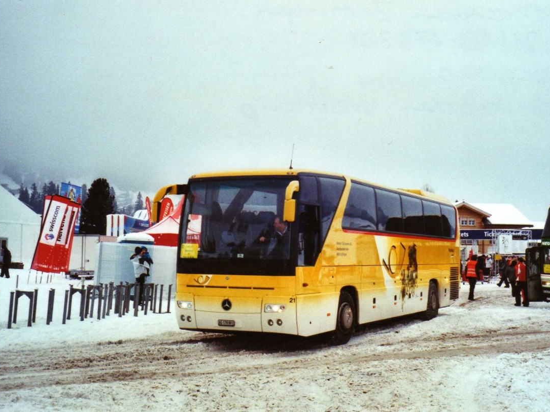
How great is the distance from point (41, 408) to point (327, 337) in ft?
23.7

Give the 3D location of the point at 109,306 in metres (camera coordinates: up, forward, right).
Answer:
(-2.52, 15.07, -4.15)

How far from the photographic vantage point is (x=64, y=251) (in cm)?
2338

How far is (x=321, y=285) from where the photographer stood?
1081cm

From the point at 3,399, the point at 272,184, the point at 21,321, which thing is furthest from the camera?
the point at 21,321

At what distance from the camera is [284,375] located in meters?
8.45

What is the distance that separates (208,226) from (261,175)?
132 cm

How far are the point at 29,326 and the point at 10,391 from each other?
5959 millimetres

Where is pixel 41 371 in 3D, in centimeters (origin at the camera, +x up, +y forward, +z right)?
(-235, 852, -331)

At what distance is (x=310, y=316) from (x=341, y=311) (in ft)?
4.58

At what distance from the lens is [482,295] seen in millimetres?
27824

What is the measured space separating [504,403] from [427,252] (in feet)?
32.7

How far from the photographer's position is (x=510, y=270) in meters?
25.2

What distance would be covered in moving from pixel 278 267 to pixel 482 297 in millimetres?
18703

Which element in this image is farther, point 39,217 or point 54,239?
point 39,217

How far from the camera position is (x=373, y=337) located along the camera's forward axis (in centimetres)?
1275

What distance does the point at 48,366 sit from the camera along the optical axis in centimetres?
896

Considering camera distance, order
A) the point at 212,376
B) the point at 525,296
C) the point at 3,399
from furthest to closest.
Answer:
the point at 525,296 > the point at 212,376 > the point at 3,399

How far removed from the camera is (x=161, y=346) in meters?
11.0

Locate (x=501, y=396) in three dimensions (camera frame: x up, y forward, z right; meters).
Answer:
(-2.31, 7.23, 2.75)

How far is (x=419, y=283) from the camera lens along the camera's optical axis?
16.1 metres

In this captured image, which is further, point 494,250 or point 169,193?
point 494,250

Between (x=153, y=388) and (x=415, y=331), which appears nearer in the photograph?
(x=153, y=388)
